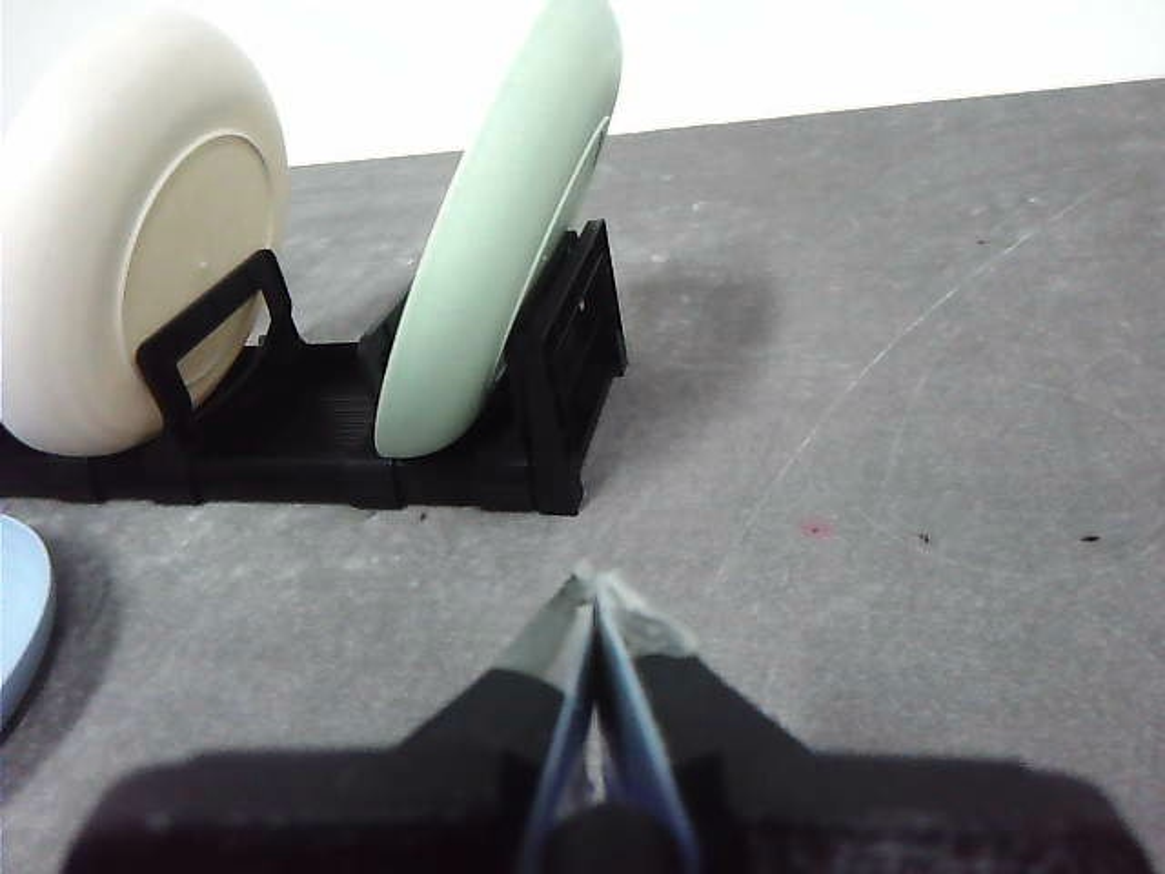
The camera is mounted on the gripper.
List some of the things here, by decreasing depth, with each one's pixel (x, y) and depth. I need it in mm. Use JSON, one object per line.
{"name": "light blue plate", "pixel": [26, 579], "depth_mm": 321}
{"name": "cream plate", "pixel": [150, 162], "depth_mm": 306}
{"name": "light green plate", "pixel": [505, 210], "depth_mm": 247}

